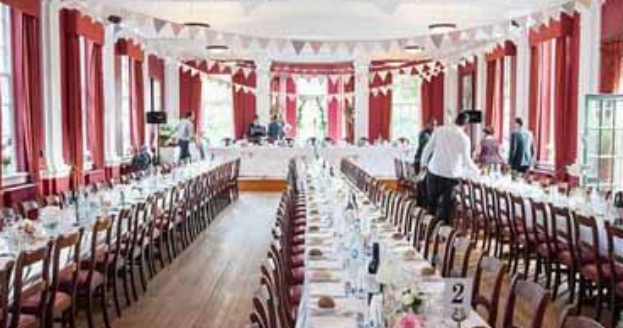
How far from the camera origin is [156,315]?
510 cm

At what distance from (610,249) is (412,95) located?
1445cm

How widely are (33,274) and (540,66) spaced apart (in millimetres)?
9998

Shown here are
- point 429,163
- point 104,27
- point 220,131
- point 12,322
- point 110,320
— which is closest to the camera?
point 12,322

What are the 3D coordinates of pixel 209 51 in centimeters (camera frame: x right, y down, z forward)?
(-296, -329, 1648)

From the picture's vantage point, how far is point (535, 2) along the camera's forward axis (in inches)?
399

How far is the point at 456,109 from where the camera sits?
54.4ft

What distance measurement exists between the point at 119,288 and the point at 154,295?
1.22ft

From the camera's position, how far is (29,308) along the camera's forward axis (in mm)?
3919

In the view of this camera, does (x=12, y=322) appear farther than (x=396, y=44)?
No

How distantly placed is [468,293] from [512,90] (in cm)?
1159

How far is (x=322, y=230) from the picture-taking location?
16.3ft

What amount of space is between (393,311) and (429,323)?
0.95ft

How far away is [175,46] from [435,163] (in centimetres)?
1030

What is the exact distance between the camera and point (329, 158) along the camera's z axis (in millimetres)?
14682

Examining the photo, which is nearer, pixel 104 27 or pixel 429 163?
pixel 429 163

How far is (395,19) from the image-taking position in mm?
13970

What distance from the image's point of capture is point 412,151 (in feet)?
47.6

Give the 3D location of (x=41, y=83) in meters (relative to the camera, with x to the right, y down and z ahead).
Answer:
(-4.07, -1.22, 8.67)

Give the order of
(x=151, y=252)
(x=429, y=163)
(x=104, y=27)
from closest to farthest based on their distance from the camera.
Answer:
(x=151, y=252) → (x=429, y=163) → (x=104, y=27)

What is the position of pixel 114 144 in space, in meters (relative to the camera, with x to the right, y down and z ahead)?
(-4.20, -0.43, 12.23)

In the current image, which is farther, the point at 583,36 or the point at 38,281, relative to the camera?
the point at 583,36

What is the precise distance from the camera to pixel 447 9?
41.5ft
